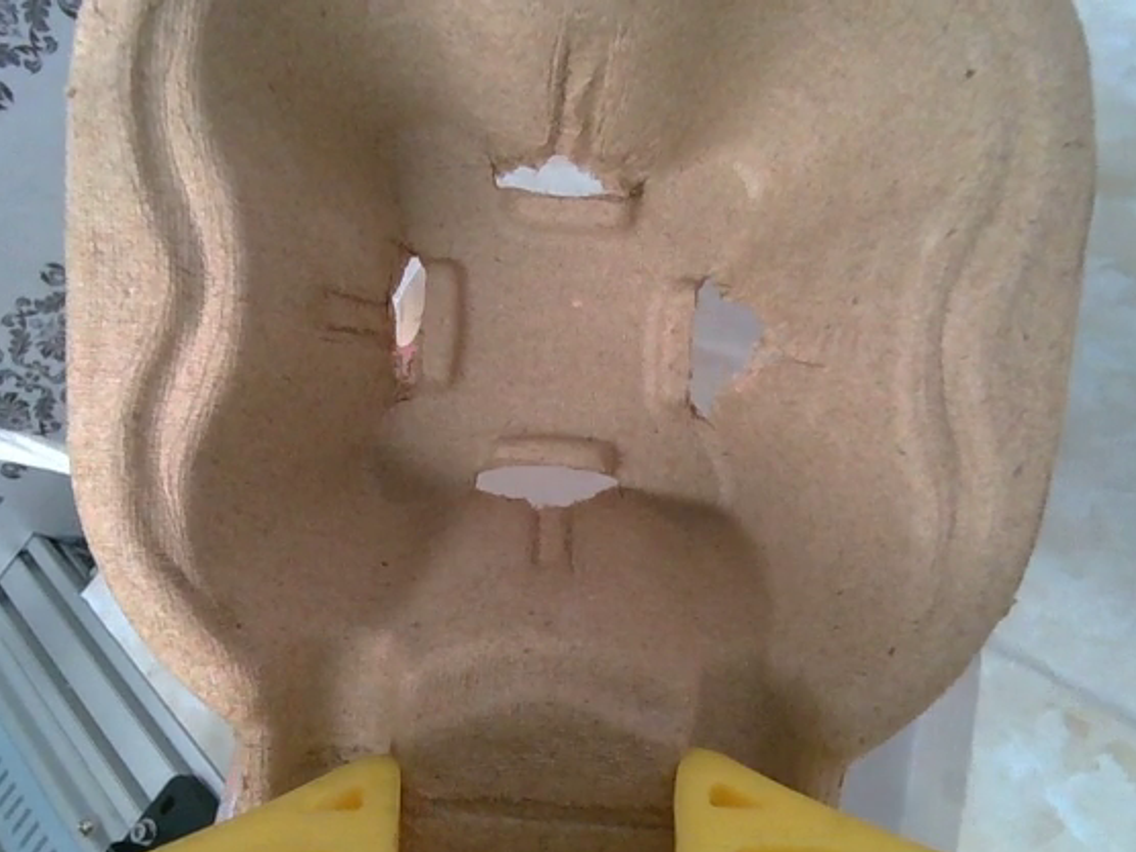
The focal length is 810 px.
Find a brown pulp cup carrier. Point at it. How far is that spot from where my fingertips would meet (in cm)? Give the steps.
Where the fingertips would meet: pixel (537, 802), depth: about 9.3 cm
Brown pulp cup carrier: pixel (552, 307), depth: about 11.6 cm
Ahead = object depth - fingertip depth = 11.6 - 9.3 = 2.3 cm
Right of the fingertips: about 0.2 cm
Down from the fingertips: about -6.3 cm
Straight-line distance = sqrt(ahead^2 + right^2 + down^2) = sqrt(2.3^2 + 0.2^2 + (-6.3)^2) = 6.7 cm
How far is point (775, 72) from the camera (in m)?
0.090
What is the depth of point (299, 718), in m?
0.092
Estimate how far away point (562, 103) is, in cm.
9.9
